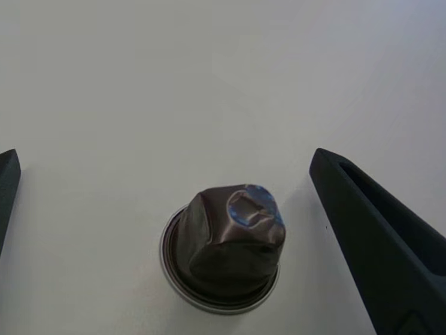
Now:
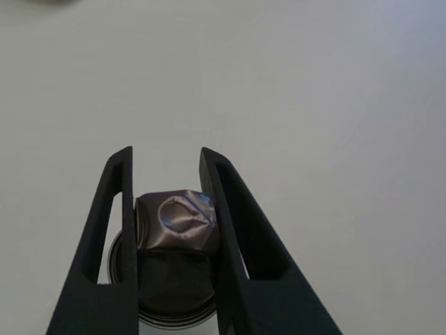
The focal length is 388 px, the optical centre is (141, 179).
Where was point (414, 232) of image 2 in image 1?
out of view
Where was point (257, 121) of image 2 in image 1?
[272, 71]
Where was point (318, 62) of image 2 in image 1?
[339, 10]
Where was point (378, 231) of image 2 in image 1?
[411, 191]
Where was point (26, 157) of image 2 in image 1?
[10, 105]
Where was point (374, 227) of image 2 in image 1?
[407, 186]
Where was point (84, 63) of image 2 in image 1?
[79, 6]
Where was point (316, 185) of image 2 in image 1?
[341, 140]
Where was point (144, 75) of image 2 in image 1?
[146, 21]
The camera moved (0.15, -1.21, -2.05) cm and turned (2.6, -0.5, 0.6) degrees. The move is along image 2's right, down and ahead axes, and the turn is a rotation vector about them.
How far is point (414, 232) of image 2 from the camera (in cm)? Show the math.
Match in image 1: out of view, so can't triangulate
Depth ≈ 15.7 cm
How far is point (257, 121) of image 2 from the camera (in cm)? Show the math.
Match in image 1: (272, 71)
Lens distortion: small
Corrected for the turn = (272, 71) rotated by (-2.6, 0.5, -0.6) degrees = (273, 88)
Parallax in y = 88 − 121 = -33 px
Pixels from centre = 88 − 179 = -91 px
Depth = (focal length × move down − pixels from centre × move ahead) ÷ parallax = (388 × (-1.21) − (-91) × (-2.05)) ÷ (-33) = (-469.48 − 186.55) ÷ (-33) = -656.03 ÷ (-33) = 19.9 cm
